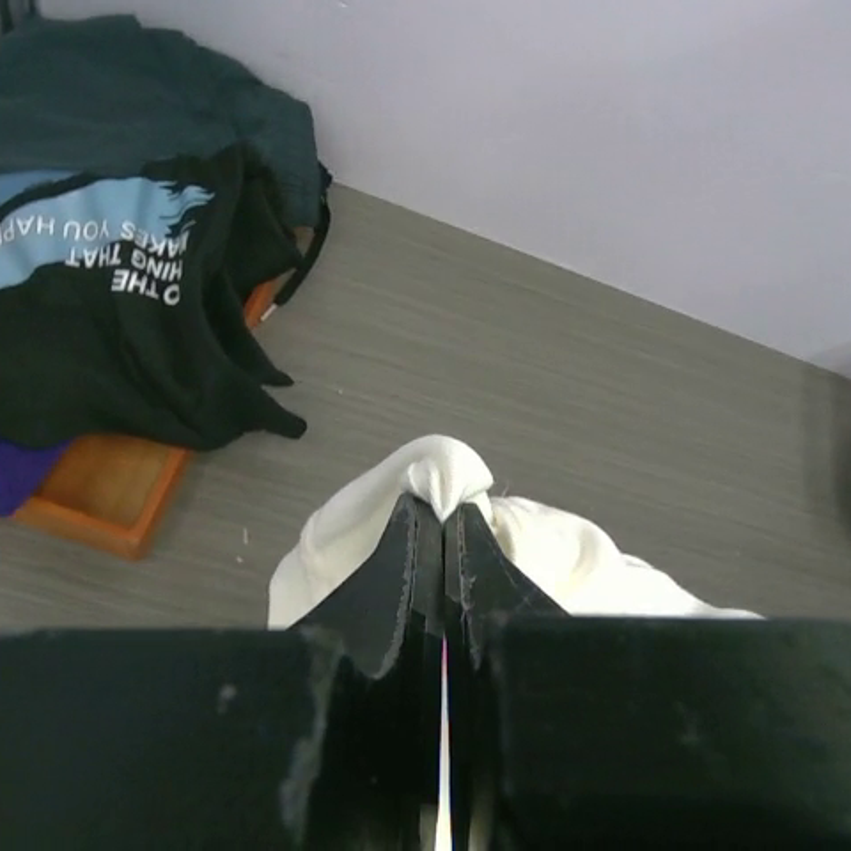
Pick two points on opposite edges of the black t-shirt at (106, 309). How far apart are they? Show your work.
Real span: about 17.1 cm
Edge pixels: (91, 174), (120, 431)
Span in the image = sqrt((120 - 91)^2 + (431 - 174)^2) = 259 px
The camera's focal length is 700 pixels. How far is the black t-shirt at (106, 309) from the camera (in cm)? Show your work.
Depth = focal length * real span / span in the image = 700 * 17.1 / 259 = 46.2 cm
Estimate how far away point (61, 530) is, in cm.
44.8
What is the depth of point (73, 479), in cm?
47.7
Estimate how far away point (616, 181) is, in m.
0.634
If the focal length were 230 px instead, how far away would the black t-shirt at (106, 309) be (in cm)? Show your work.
Depth = focal length * real span / span in the image = 230 * 17.1 / 259 = 15.2 cm
